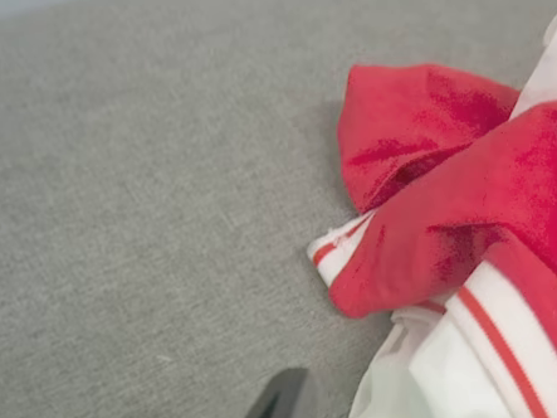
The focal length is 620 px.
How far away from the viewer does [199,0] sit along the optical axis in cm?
33.7

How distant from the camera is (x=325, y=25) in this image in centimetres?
32.8

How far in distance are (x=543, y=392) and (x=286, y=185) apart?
0.14 metres

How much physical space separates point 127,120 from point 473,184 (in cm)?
15.7

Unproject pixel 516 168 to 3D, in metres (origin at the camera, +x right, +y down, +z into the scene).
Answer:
(0.072, -0.013, 0.185)

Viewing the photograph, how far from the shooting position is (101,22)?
0.33 m

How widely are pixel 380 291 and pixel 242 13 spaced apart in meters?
0.18

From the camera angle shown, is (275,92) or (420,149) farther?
(275,92)

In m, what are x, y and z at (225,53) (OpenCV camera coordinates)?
(-0.023, -0.071, 0.314)

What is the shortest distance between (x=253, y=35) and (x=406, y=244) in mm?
164

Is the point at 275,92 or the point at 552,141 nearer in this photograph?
the point at 552,141

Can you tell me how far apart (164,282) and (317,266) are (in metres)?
0.05

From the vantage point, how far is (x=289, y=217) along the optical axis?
252 mm

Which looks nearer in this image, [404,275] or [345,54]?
[404,275]

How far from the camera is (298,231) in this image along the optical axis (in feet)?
0.81

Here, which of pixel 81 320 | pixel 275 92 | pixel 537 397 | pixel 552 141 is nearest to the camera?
pixel 537 397

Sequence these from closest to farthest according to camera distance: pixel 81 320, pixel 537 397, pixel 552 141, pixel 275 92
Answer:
pixel 537 397 → pixel 552 141 → pixel 81 320 → pixel 275 92

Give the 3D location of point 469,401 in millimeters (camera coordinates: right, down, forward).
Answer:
(48, 49, 150)

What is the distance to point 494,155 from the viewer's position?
0.623 ft

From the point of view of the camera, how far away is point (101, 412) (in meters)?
0.21

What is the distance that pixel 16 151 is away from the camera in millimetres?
276

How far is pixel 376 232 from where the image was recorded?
0.715 feet
